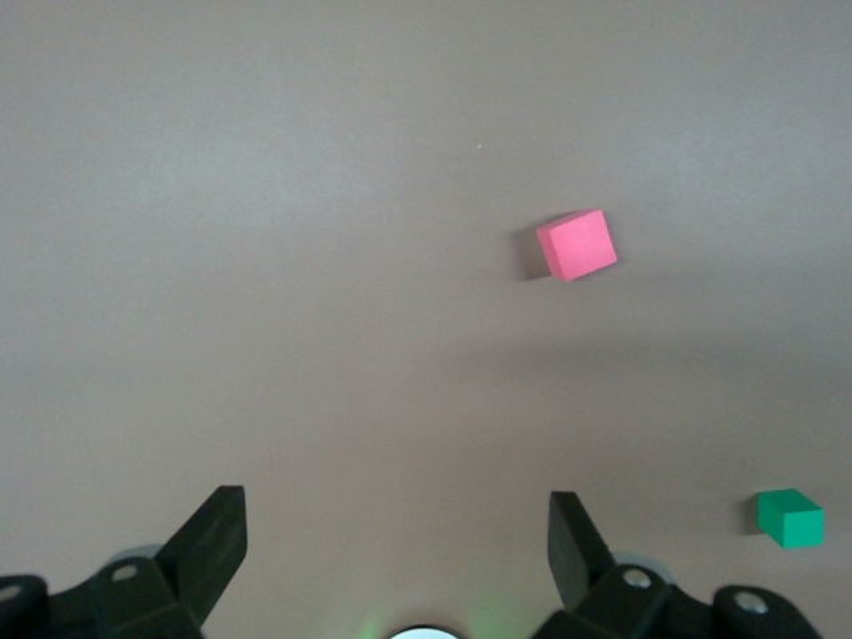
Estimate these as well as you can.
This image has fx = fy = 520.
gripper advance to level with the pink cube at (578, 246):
39.4 cm.
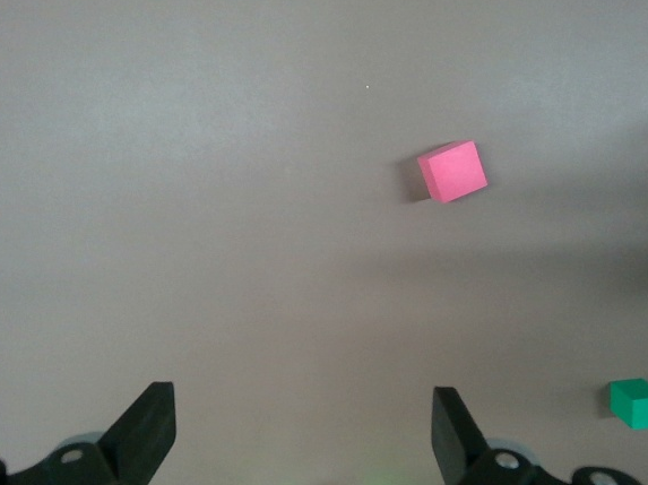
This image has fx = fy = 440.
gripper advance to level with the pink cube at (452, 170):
38.4 cm.
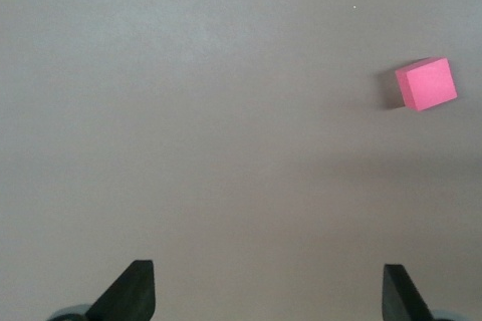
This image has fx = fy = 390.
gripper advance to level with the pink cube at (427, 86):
39.1 cm.
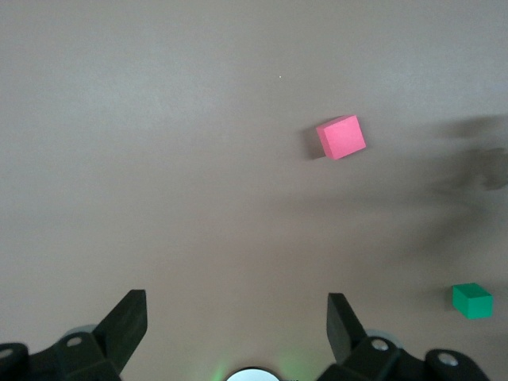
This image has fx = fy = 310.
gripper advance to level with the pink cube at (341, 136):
37.6 cm.
